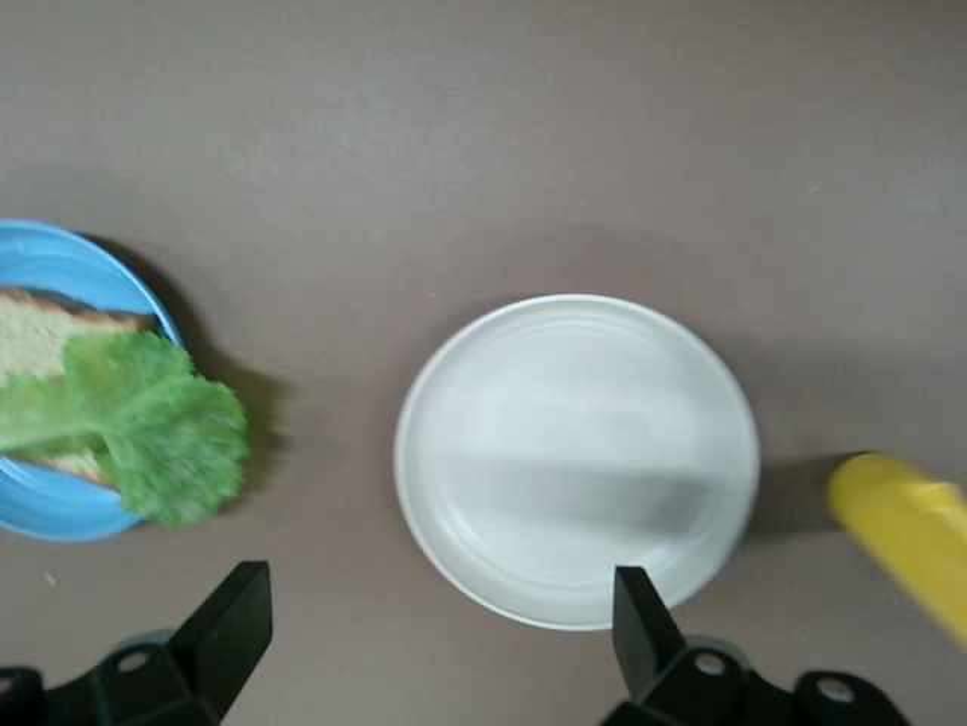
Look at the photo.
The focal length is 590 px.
Tell me the horizontal and vertical moves to align the end effector with the lettuce.
a. left by 17.6cm; up by 0.2cm
b. right by 17.6cm; up by 0.2cm
Answer: a. left by 17.6cm; up by 0.2cm
40cm forward along the gripper axis — would that still leave it short of the lettuce?
a. Yes
b. No
Answer: b. No
Which direction and how far sideways to align the fingertips with the blue plate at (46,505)?
a. left by 28.1cm
b. right by 28.1cm
Answer: a. left by 28.1cm
How far must I push the gripper forward so the fingertips line up with the blue plate?
a. 21.8cm
b. 45.5cm
c. 95.0cm
d. 10.5cm
Answer: a. 21.8cm
